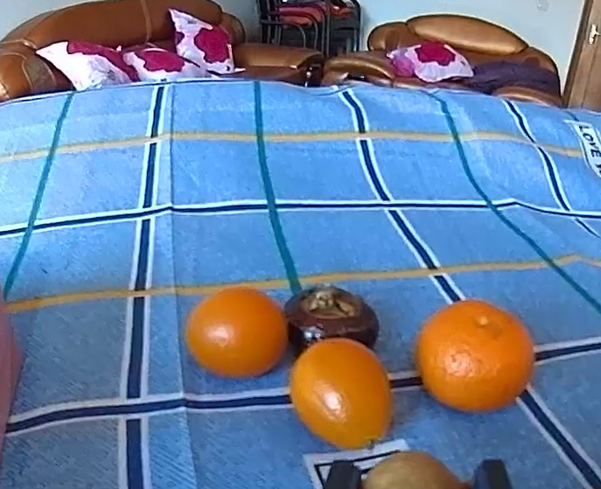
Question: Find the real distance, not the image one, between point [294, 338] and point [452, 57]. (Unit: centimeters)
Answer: 342.9 centimetres

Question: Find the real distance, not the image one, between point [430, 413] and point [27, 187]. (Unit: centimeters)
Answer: 29.7 centimetres

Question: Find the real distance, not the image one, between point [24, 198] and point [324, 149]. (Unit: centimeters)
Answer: 21.6 centimetres

